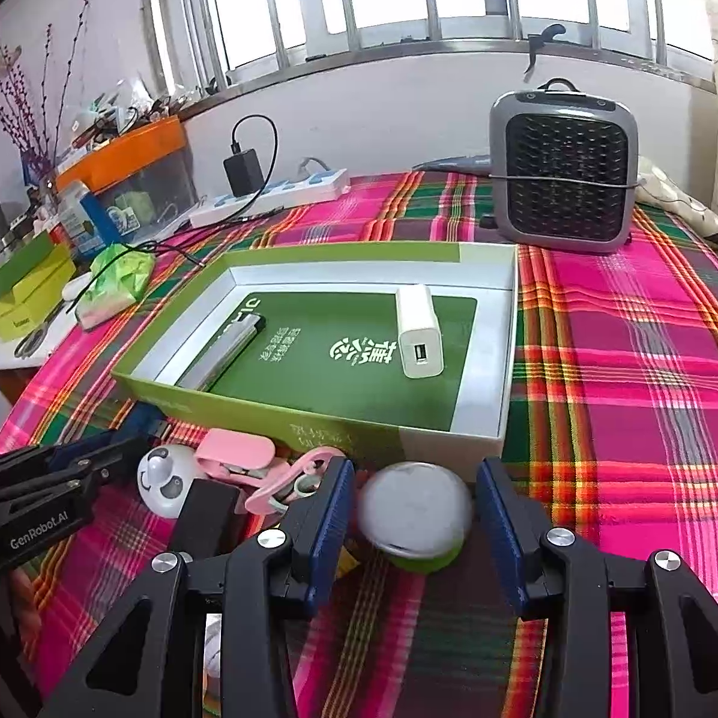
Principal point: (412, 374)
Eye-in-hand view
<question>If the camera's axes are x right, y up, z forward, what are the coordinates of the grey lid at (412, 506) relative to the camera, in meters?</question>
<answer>(0.000, -0.042, 0.111)</answer>
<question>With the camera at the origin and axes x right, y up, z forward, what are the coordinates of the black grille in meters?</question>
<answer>(0.107, 0.166, 0.216)</answer>
